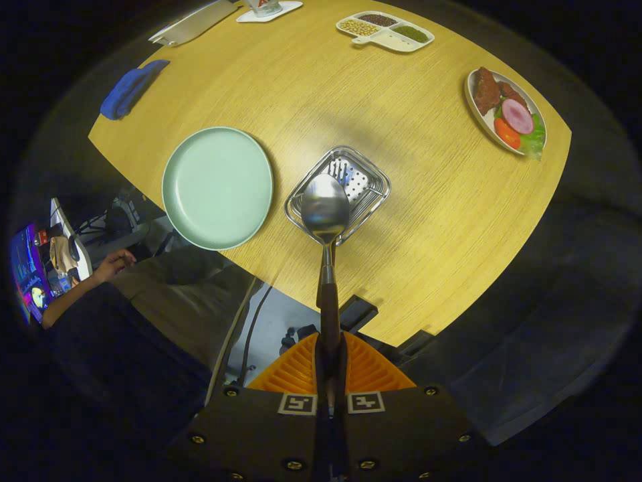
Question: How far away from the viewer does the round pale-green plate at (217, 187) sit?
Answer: 0.301 meters.

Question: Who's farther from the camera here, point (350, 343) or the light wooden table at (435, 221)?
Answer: The light wooden table at (435, 221).

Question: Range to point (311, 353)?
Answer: 0.111 meters.

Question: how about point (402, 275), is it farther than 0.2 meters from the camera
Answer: Yep.

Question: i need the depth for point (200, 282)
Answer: 0.443 meters.

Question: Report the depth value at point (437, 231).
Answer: 0.291 meters.

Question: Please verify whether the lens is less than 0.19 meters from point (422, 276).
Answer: Nope.

